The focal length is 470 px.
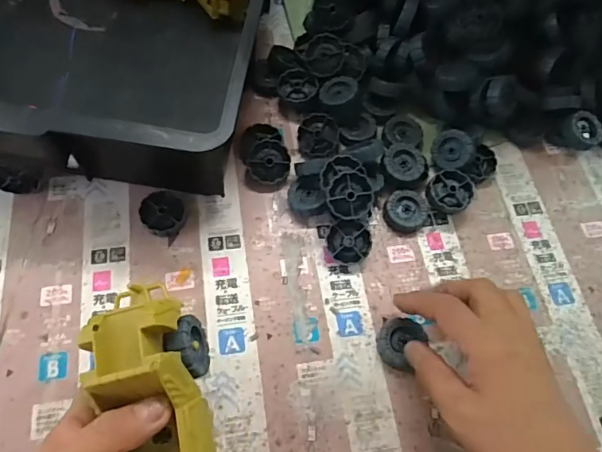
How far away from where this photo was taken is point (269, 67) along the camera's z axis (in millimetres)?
473

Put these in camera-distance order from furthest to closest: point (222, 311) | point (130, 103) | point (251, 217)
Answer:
1. point (130, 103)
2. point (251, 217)
3. point (222, 311)

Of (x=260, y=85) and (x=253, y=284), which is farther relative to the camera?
(x=260, y=85)

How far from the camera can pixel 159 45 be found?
49.3cm

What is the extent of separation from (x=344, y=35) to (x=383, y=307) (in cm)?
26.5

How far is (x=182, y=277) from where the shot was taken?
382 millimetres

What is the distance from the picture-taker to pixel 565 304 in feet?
1.32

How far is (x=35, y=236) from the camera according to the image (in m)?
0.39

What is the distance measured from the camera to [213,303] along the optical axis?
37.7 cm

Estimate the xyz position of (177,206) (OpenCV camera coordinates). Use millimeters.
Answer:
(-105, -17, 398)

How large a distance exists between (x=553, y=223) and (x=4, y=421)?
47.9cm

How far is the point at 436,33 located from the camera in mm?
443

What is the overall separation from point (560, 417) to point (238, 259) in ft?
0.83

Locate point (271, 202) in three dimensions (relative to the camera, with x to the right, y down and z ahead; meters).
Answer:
(-0.027, -0.021, 0.423)

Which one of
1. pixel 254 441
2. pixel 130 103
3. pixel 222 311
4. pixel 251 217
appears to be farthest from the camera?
pixel 130 103

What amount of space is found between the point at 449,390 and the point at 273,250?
17.8 cm

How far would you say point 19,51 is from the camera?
471 mm

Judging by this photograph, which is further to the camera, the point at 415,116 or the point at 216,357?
the point at 415,116

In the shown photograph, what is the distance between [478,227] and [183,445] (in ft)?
1.02

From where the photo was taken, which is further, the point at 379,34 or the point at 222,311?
the point at 379,34

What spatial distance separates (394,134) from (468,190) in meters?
0.09

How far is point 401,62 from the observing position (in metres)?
0.45

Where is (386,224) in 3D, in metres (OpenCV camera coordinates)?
(0.077, -0.002, 0.420)
